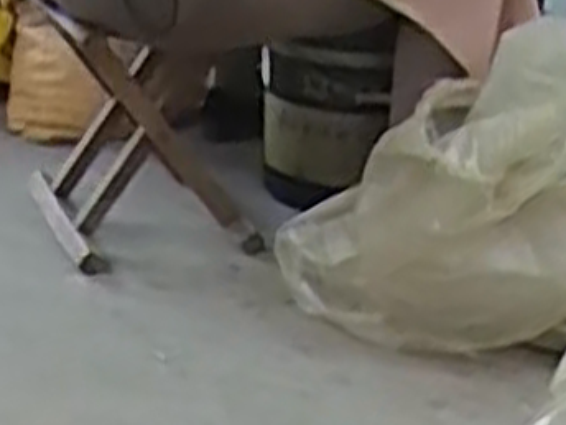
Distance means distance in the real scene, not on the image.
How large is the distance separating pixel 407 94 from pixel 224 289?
38.9 cm

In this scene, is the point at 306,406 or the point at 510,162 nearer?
the point at 306,406

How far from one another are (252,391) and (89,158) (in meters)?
0.718

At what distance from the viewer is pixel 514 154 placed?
156.9 cm

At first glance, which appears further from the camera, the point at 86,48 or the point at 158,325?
the point at 86,48

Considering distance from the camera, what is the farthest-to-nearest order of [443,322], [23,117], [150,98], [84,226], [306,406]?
[23,117] → [150,98] → [84,226] → [443,322] → [306,406]

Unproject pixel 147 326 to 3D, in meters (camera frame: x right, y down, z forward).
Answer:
(-0.163, 0.138, 1.540)

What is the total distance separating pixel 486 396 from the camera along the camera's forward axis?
1439mm

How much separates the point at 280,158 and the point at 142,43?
0.967ft

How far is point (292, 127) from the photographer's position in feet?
6.709

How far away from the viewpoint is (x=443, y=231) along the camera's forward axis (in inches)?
61.33

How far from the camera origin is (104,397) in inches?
51.58

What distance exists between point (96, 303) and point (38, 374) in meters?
0.231

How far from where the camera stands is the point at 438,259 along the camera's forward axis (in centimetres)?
151.3

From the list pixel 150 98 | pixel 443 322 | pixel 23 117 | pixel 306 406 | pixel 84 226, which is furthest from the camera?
pixel 23 117

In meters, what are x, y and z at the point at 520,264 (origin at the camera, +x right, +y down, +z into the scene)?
(0.273, 0.061, 1.518)

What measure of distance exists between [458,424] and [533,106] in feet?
1.343

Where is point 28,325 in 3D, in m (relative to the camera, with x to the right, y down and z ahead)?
(-0.316, 0.140, 1.576)

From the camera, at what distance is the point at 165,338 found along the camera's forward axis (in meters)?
1.506

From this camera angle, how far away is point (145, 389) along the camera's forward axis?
53.22 inches

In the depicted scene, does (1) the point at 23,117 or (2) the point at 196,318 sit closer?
(2) the point at 196,318

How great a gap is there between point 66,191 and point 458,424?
84.8cm

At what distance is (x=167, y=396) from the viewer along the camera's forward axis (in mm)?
1357
